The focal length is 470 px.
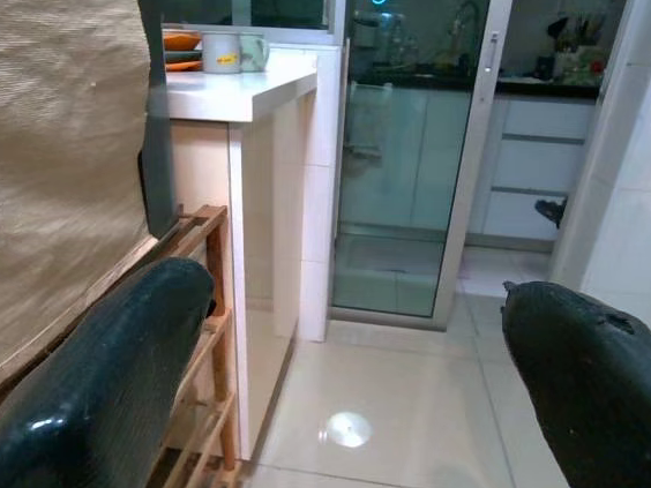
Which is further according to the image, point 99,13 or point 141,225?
point 141,225

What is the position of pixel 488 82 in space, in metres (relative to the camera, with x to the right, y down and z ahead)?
(0.398, -0.393, 1.145)

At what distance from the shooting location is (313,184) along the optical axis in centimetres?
113.9

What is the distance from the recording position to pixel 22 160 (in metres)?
0.31

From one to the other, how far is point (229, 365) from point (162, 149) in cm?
43.0

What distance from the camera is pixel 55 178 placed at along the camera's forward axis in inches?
13.32

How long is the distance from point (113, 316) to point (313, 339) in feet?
4.15

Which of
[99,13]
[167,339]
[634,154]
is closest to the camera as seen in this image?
[167,339]

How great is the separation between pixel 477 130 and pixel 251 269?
0.73 meters

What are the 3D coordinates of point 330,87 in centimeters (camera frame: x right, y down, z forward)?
(1.2, -35.5, 106.3)

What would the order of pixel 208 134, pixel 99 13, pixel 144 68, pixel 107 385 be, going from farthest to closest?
1. pixel 208 134
2. pixel 144 68
3. pixel 99 13
4. pixel 107 385

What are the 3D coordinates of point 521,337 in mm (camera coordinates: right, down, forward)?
(40, 19, 95)

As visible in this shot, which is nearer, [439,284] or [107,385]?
[107,385]

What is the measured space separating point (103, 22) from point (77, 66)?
0.156 feet

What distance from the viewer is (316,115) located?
1082 mm

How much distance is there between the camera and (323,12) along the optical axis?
3.503ft

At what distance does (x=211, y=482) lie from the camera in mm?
833

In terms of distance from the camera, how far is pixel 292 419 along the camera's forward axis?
105.1cm

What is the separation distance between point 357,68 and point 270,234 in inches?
21.61

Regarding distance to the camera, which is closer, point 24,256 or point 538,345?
point 538,345

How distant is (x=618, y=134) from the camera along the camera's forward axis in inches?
41.79

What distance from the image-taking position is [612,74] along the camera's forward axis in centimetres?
109.8

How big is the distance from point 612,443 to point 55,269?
0.37m
